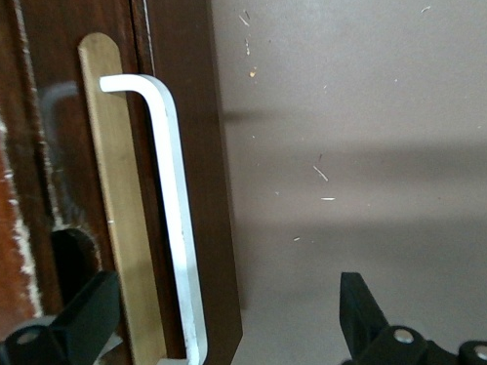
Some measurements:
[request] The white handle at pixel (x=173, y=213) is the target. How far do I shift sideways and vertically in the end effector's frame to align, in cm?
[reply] 2.9 centimeters left, 2.4 centimeters up
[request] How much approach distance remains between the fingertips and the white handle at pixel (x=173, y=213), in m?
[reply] 0.021 meters
